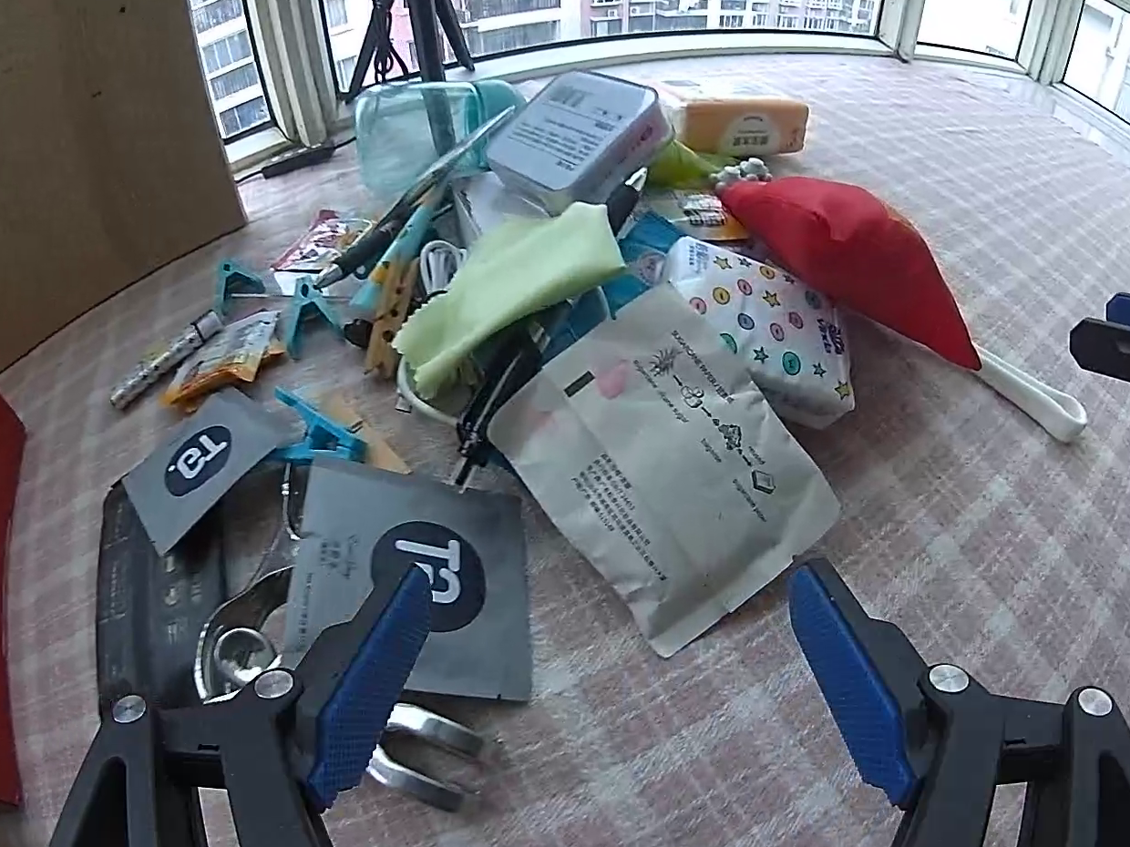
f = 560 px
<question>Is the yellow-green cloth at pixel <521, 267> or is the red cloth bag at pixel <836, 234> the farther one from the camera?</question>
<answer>the yellow-green cloth</answer>
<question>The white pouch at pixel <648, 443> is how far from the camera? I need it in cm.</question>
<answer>approximately 16.5 centimetres</answer>
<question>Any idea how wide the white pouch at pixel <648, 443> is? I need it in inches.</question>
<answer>approximately 2.9 inches</answer>
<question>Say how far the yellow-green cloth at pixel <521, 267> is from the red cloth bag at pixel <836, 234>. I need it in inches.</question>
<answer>approximately 4.3 inches</answer>
